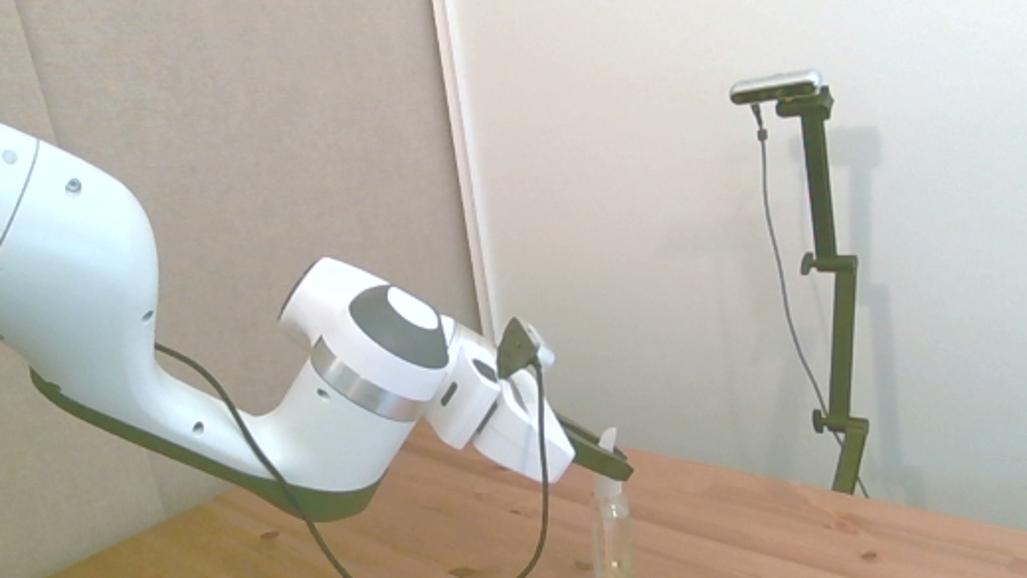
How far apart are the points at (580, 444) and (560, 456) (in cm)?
9.0
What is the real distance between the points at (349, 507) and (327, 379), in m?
0.10
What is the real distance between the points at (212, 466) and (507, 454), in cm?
22.0
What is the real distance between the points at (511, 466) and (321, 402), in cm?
16.3
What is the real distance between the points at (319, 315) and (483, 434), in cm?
16.0
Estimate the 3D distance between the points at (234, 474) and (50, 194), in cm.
22.5
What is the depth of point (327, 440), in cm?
56.0
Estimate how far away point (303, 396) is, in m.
0.57
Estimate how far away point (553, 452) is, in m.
0.63
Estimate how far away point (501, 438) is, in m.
0.63
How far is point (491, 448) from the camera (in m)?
0.63
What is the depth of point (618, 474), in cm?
74.6
